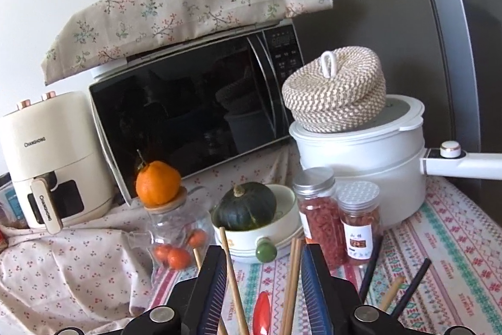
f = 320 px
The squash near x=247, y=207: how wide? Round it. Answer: 10 cm
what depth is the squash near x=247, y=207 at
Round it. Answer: 51 cm
